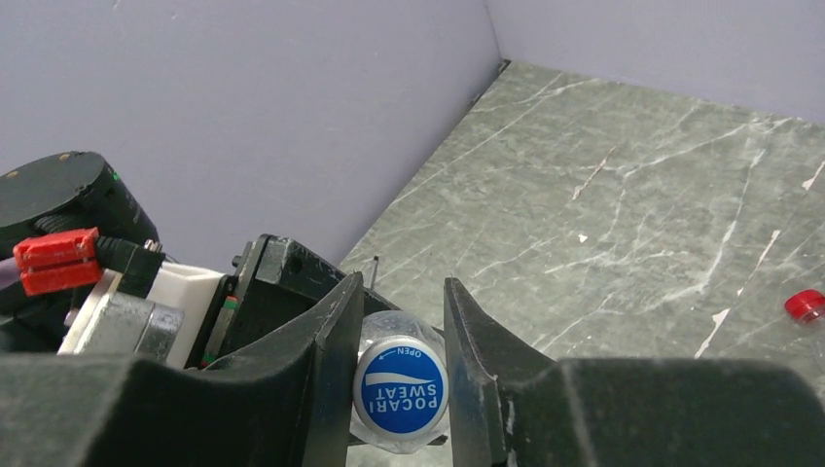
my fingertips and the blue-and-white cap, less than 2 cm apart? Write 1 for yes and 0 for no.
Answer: 0
